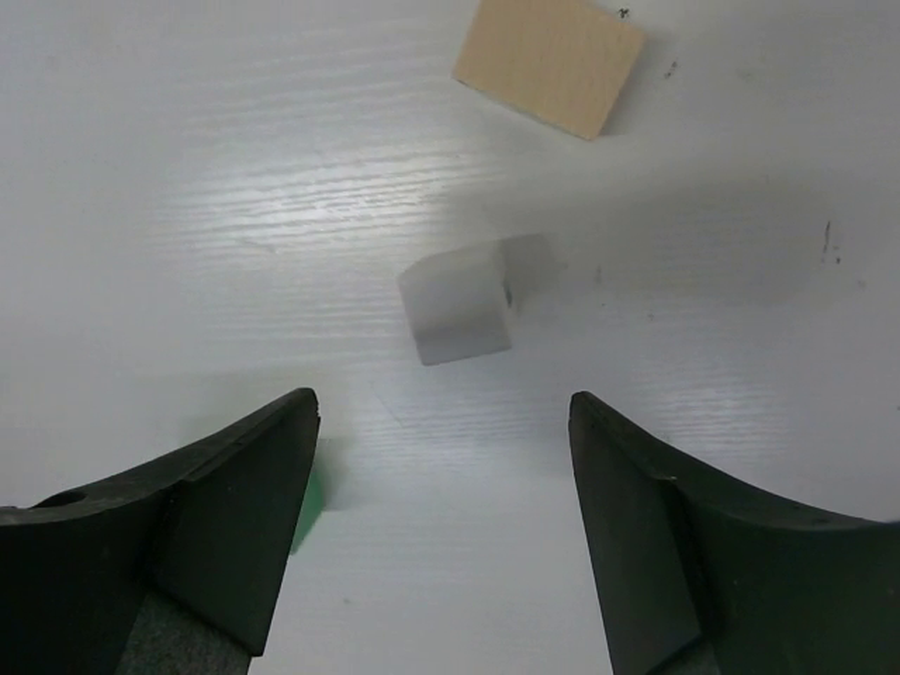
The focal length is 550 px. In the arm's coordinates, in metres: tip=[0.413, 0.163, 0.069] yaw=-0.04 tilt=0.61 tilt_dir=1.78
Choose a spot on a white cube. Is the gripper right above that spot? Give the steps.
White cube: pixel (457, 317)
Where the gripper would land: (471, 348)
Offset right in the picture ≈ -0.004 m
Offset up in the picture ≈ 0.011 m
Picture right, in the arm's axes = (cos(yaw), sin(yaw)) = (cos(-0.04), sin(-0.04)) = (0.999, -0.040)
Picture up, in the arm's axes = (-sin(yaw), cos(yaw)) = (0.040, 0.999)
Move = offset right × picture right + offset up × picture up = -0.004 × (0.999, -0.040) + 0.011 × (0.040, 0.999) = (-0.004, 0.011) m
Target = tip + move = (0.413, 0.163) + (-0.004, 0.011) = (0.409, 0.174) m
Length of the move = √((-0.004)² + 0.011²) = 0.012 m
Lined up (within 0.02 m)? 0.012 < 0.02, so yes
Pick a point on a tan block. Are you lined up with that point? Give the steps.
Tan block: pixel (551, 59)
Where the gripper would land: (471, 348)
Offset right in the picture ≈ 0.025 m
Offset up in the picture ≈ 0.089 m
Picture right, in the arm's axes = (cos(yaw), sin(yaw)) = (cos(-0.04), sin(-0.04)) = (0.999, -0.040)
Picture up, in the arm's axes = (-sin(yaw), cos(yaw)) = (0.040, 0.999)
Move = offset right × picture right + offset up × picture up = 0.025 × (0.999, -0.040) + 0.089 × (0.040, 0.999) = (0.029, 0.088) m
Target = tip + move = (0.413, 0.163) + (0.029, 0.088) = (0.442, 0.251) m
Length of the move = √(0.029² + 0.088²) = 0.093 m
Lined up (within 0.02 m)? 0.093 ≥ 0.02, so no
